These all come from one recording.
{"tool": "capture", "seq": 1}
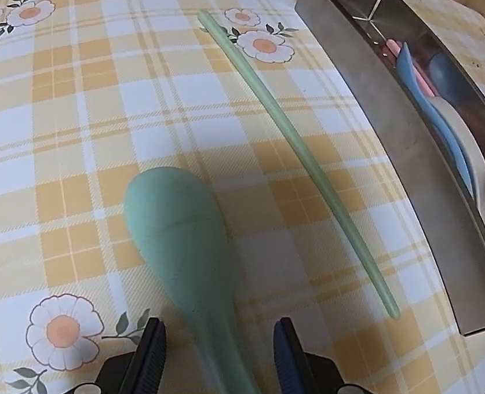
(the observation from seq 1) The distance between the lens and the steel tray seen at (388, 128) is 19 cm.
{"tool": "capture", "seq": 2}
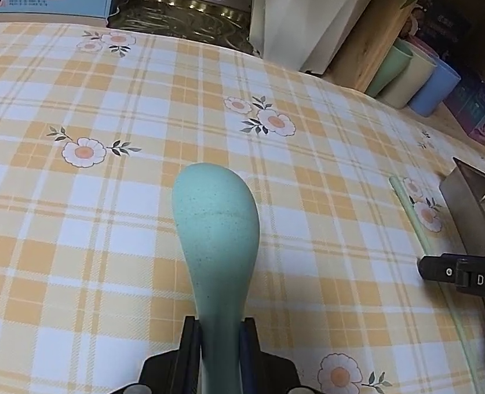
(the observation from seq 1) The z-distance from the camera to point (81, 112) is 16 cm.
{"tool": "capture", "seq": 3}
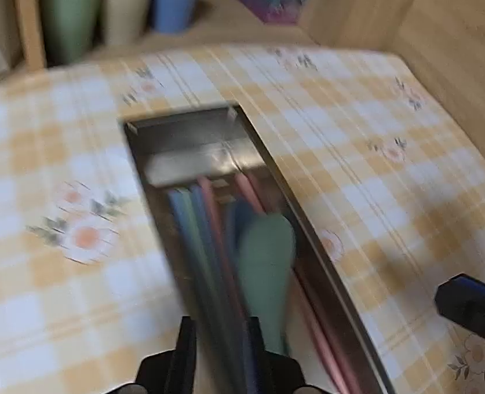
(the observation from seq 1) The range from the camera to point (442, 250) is 16 cm.
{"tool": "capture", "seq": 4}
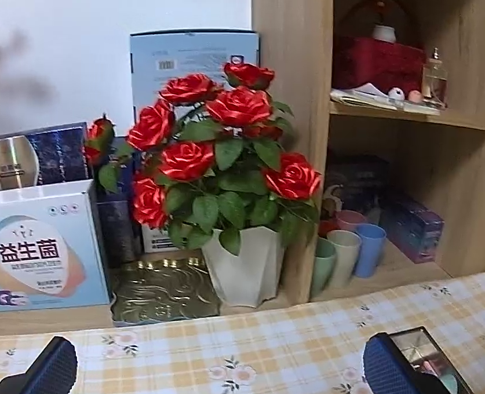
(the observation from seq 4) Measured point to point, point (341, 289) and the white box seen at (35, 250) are 60 cm apart.
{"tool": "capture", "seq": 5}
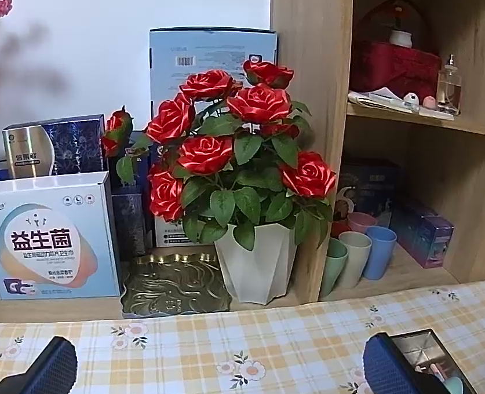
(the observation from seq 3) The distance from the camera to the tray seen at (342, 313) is 20 cm.
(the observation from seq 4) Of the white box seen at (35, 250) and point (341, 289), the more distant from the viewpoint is point (341, 289).
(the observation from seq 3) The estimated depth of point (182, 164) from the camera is 28 cm.
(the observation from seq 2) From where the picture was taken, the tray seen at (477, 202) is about 30 cm away.
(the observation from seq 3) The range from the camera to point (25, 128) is 27 cm.
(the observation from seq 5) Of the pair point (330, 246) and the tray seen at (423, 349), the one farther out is point (330, 246).
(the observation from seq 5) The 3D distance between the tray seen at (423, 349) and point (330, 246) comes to 27 cm.
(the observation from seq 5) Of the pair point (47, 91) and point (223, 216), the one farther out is point (47, 91).
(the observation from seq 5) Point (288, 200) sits 50 cm from the camera.
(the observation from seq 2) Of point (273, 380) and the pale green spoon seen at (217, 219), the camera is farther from the pale green spoon seen at (217, 219).
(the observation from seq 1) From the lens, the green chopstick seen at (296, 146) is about 18 cm away.
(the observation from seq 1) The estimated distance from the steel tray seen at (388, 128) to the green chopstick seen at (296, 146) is 6 cm.
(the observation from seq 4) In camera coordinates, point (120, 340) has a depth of 51 cm.
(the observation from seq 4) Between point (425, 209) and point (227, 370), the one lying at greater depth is point (425, 209).
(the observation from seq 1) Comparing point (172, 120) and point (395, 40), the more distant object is point (395, 40).
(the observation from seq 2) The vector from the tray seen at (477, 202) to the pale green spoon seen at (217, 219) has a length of 30 cm.
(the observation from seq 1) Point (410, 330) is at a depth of 15 cm.
